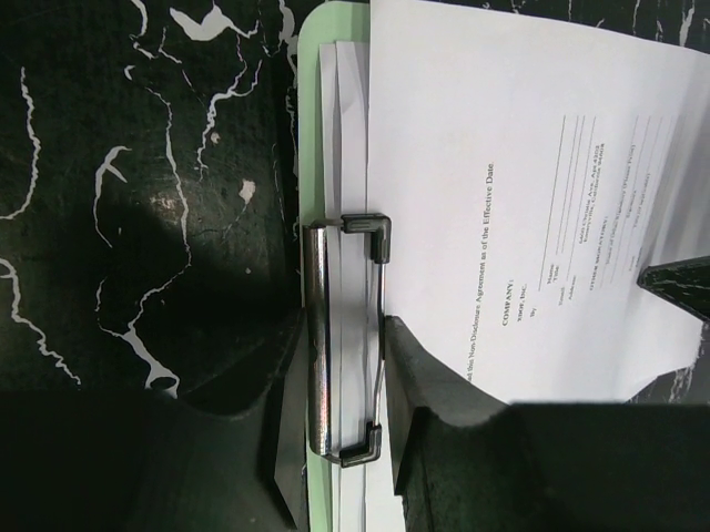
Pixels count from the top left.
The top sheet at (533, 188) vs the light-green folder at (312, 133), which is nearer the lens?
Should be the light-green folder.
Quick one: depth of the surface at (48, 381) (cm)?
Approximately 11.6 cm.
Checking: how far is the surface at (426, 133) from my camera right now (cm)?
I'd estimate 16.0 cm.
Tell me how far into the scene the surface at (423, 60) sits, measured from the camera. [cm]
It's about 15.2 cm away.
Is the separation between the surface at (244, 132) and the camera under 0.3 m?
yes
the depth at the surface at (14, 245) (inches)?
Close to 4.2 in.
